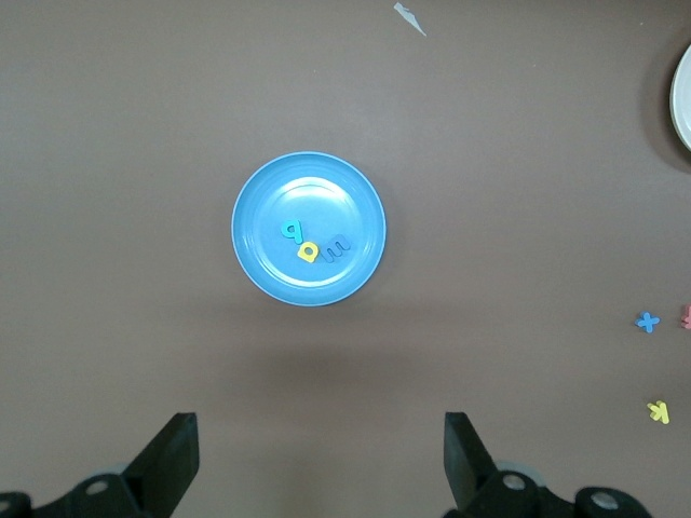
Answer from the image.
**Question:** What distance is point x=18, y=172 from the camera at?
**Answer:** 54.6 cm

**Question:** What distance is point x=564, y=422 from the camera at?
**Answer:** 59.7 cm

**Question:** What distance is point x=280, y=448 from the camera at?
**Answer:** 59.9 cm

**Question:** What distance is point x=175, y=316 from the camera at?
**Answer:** 57.3 cm

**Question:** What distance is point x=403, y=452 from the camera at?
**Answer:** 60.1 cm

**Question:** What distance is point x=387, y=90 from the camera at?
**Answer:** 53.7 cm

